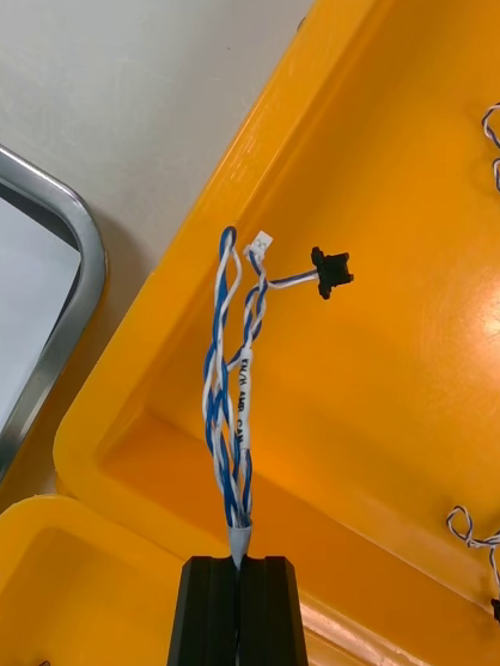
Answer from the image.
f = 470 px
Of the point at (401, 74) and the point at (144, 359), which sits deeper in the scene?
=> point at (401, 74)
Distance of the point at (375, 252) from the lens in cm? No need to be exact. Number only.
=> 23
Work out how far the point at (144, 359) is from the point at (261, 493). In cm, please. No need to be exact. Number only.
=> 11
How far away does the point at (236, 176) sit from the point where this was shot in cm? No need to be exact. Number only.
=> 16
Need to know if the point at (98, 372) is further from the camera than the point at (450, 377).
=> no
